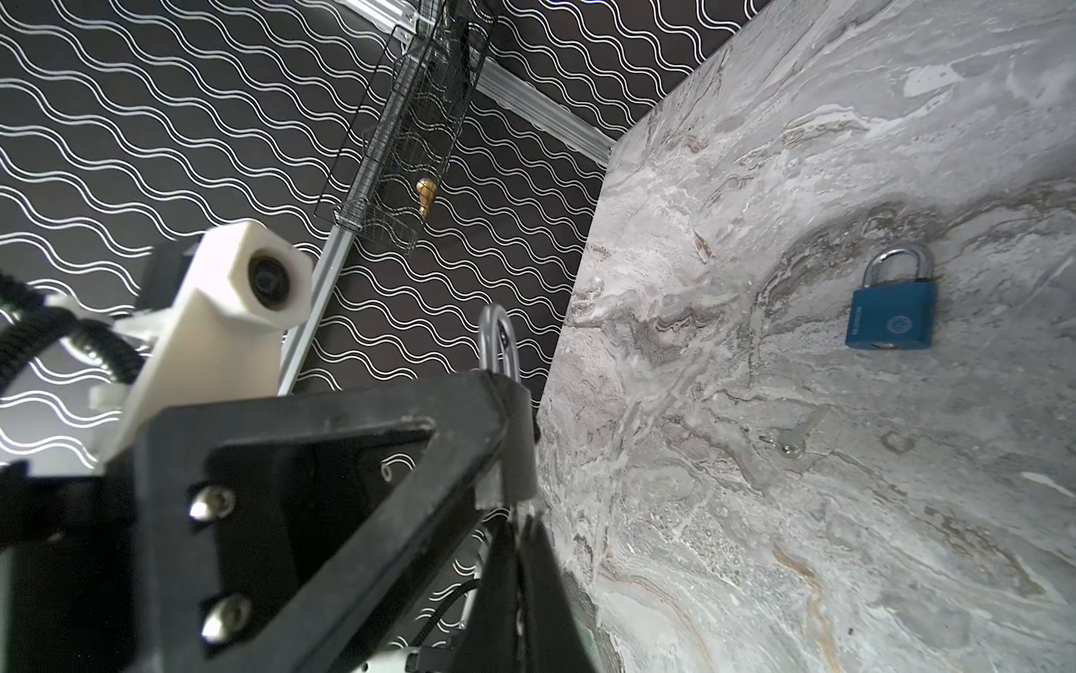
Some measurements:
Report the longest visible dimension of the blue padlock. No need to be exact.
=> That's around 65 mm.
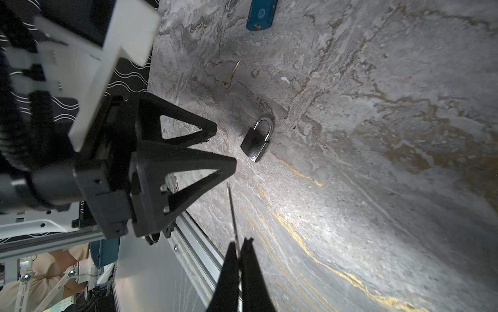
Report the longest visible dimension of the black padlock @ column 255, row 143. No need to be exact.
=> That's around 50 mm.
